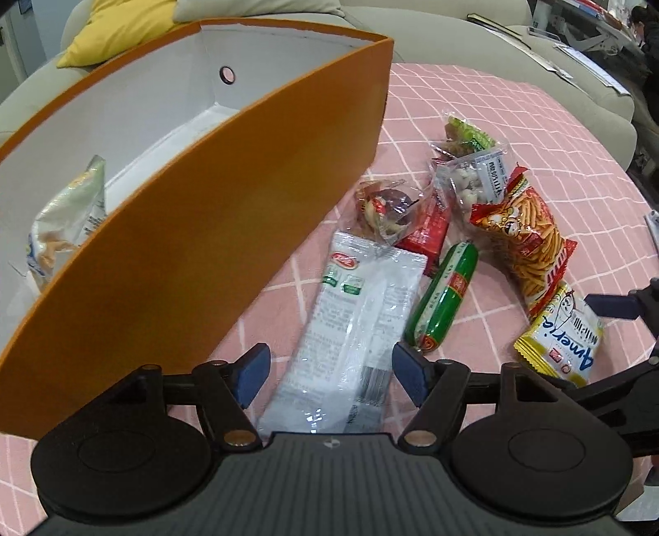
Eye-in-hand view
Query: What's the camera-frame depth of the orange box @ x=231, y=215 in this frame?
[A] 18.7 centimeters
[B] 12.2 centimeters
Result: B
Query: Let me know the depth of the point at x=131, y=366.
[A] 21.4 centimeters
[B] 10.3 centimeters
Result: B
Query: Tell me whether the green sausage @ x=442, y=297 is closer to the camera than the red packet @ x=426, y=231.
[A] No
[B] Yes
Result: B
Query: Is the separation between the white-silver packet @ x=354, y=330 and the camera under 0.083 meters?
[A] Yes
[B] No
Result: B
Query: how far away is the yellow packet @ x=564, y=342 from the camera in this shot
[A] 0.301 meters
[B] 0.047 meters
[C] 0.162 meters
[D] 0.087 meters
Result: C
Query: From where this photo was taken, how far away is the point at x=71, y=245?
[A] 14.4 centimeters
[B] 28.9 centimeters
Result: A
